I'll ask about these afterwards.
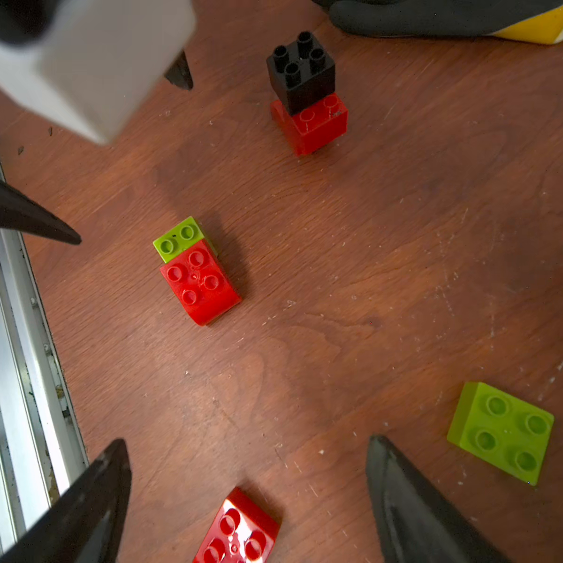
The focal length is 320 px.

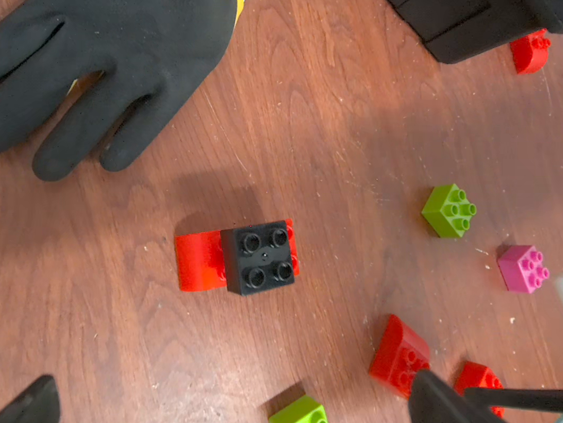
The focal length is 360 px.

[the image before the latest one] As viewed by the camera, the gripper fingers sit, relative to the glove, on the left.
